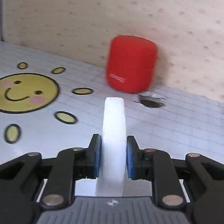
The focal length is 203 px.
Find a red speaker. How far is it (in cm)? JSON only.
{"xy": [130, 68], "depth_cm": 30.7}
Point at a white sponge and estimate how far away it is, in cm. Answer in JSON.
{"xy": [113, 135], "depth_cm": 13.0}
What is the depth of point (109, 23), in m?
0.37
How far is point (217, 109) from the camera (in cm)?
32.0
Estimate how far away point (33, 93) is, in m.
0.29
